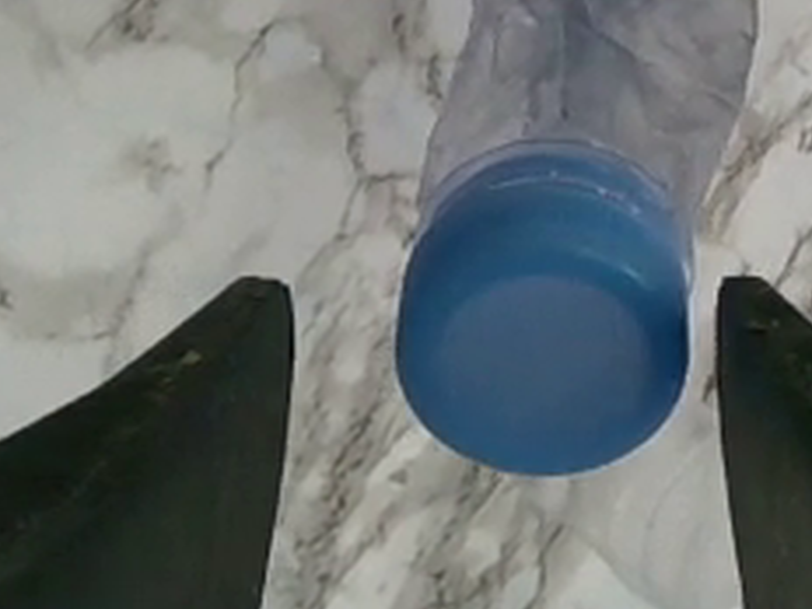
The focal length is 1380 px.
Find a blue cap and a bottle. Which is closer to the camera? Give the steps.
Blue cap: at (540, 306), depth ≈ 14.4 cm
Bottle: at (596, 89), depth ≈ 18.3 cm
Comparison: 14.4 < 18.3
Closer to the camera: blue cap
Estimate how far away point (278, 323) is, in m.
0.139
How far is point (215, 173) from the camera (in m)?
0.422
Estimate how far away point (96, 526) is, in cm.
8.5
